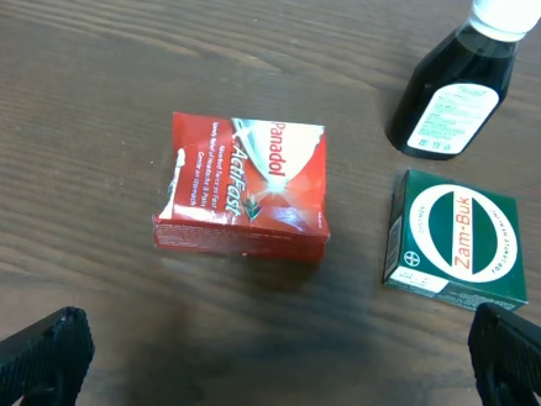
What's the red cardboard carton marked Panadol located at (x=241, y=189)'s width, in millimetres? 76 millimetres.
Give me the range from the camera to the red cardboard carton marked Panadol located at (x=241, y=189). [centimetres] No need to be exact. 20 centimetres.
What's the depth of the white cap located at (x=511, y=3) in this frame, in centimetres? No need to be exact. 18 centimetres.
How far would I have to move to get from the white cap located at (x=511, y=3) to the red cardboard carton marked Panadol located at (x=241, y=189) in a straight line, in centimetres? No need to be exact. 15 centimetres.
